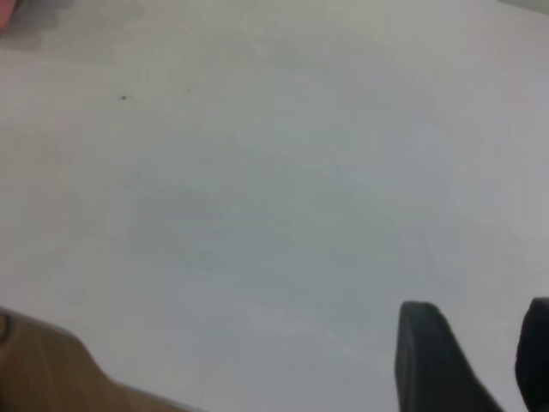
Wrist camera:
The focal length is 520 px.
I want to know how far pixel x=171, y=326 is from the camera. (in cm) 43.8 cm
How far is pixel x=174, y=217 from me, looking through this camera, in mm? 494 mm
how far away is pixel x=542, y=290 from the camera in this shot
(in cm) 48.1 cm
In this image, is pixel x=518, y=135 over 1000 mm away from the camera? No
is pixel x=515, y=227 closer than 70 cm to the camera Yes
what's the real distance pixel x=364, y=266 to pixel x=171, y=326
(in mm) 181 mm
